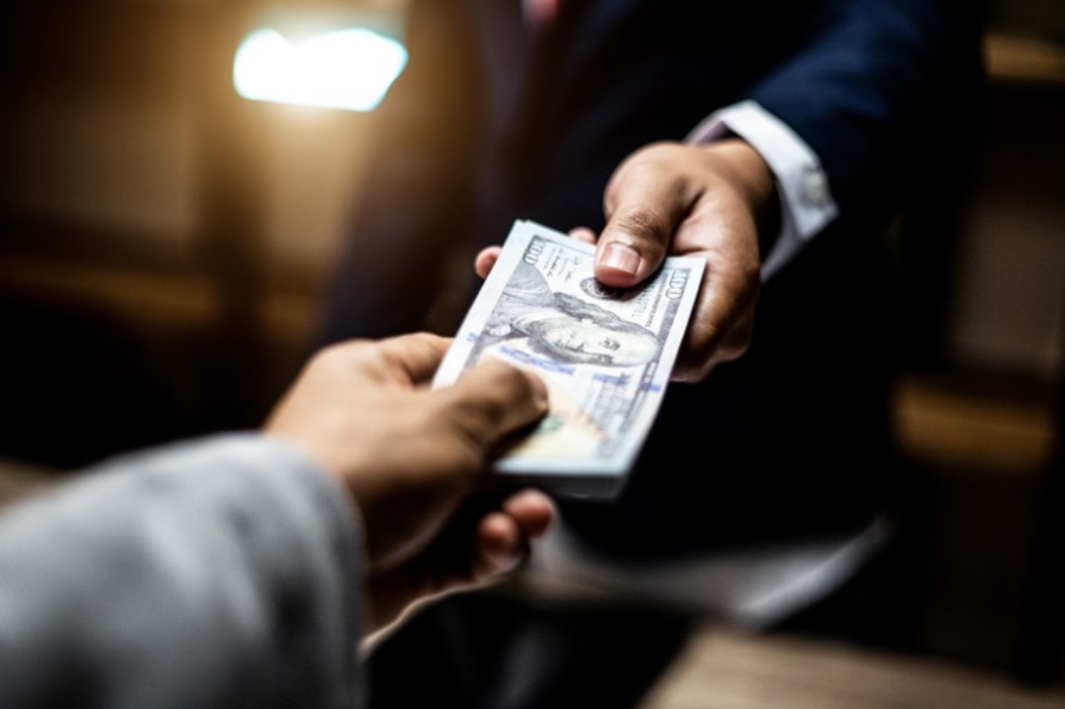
<question>What is the distance between the camera and the white dress shirt cuff at (786, 171)? [cm]</question>
<answer>57.2 cm.</answer>
